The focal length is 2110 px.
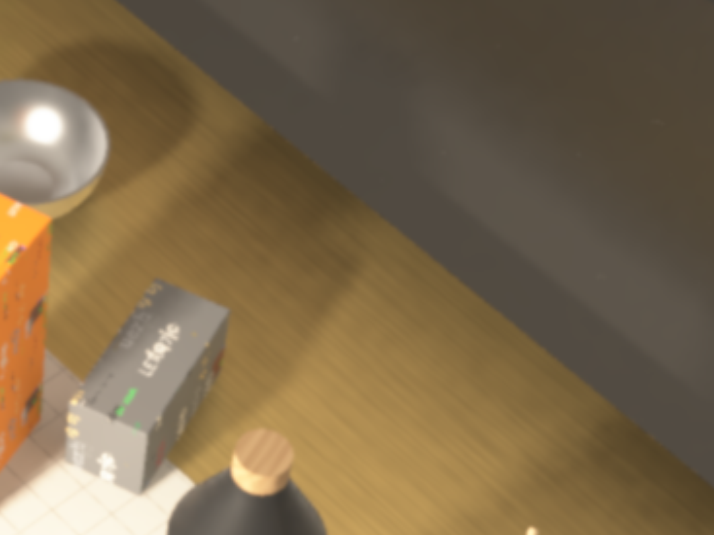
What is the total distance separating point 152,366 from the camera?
4.619 feet

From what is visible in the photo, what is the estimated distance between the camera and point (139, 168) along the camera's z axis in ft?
5.332

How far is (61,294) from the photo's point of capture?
60.22 inches

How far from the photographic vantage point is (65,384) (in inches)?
58.07

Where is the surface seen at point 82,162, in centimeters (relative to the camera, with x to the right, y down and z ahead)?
(-20.8, -8.0, 159.5)

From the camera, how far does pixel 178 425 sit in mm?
1441

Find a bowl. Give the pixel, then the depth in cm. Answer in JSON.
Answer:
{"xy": [22, 144], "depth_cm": 161.2}

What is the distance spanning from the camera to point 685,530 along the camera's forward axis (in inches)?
57.98

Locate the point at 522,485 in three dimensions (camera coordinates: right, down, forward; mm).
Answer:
(115, 152, 1477)

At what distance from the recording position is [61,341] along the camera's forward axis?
1501 millimetres

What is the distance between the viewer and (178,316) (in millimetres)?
1440
